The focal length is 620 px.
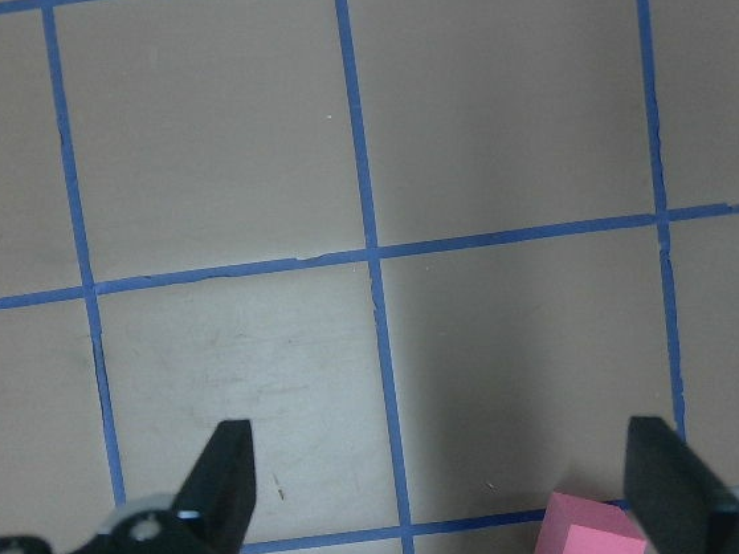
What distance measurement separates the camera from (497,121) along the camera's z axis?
1.635ft

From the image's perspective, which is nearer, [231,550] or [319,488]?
[231,550]

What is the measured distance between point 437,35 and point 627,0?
0.154 metres

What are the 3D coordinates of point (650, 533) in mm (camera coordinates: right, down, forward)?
(59, 54, 128)

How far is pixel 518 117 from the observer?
498 mm

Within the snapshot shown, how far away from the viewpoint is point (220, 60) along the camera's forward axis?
506 millimetres

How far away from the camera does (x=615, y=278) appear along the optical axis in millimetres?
501

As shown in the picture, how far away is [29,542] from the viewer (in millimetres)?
98

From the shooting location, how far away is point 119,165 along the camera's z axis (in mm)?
516

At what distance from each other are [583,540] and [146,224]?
424 mm

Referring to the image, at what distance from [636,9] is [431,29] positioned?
0.165m

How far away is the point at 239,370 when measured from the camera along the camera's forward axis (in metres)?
0.522

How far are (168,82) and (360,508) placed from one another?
386 mm

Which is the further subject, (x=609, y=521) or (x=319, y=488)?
(x=319, y=488)

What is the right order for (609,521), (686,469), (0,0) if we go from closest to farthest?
(686,469), (609,521), (0,0)

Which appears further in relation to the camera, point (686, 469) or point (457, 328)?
point (457, 328)

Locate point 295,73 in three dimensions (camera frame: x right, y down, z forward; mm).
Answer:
(-59, -164, 504)

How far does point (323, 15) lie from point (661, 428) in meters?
0.453

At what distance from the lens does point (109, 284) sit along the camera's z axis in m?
0.522

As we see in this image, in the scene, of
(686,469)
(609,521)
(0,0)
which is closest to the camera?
(686,469)

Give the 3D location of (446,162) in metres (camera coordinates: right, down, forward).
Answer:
(0.063, -0.093, 0.502)

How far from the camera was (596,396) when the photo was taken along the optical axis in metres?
0.508

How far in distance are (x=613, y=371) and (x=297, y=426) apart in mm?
268
